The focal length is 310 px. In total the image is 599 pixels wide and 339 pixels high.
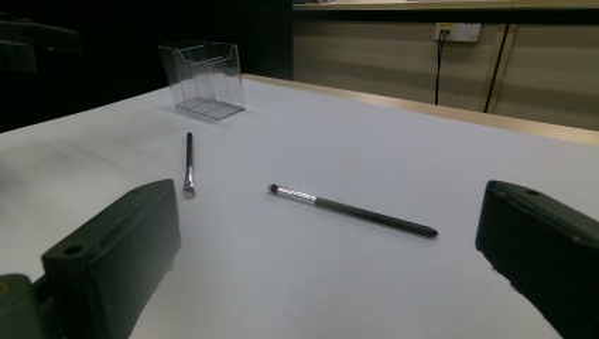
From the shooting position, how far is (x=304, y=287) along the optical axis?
0.206 metres

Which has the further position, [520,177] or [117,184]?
[117,184]

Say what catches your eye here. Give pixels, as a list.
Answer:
- clear plastic organizer (204, 79)

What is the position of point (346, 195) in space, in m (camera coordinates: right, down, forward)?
(0.045, 0.025, 0.290)

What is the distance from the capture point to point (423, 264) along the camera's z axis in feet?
0.706

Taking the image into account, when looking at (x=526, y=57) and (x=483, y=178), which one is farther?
(x=526, y=57)

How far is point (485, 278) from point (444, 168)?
141mm

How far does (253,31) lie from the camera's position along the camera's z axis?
1195 millimetres

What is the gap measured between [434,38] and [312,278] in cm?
147.4

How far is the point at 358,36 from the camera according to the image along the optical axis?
5.187 ft

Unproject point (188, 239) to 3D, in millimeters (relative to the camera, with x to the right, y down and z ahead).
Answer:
(-91, 58, 253)

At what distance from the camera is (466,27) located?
1.271 meters

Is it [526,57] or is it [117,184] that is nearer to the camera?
[117,184]

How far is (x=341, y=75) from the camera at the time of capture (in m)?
1.741

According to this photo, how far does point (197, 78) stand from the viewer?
0.452 m

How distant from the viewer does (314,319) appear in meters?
0.185

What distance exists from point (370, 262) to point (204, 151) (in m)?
0.252

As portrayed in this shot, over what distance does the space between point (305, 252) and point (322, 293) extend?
1.49 inches
